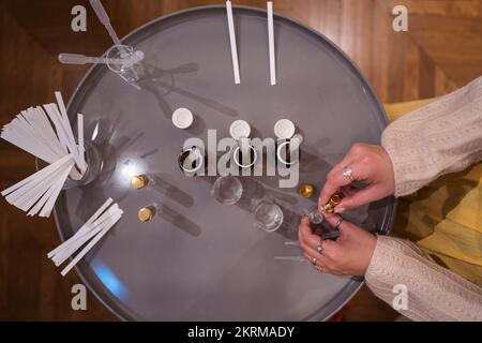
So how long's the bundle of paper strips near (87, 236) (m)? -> I'd put the bundle of paper strips near (87, 236) at 0.144 metres.
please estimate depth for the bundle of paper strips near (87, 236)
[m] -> Maybe 0.895 metres.
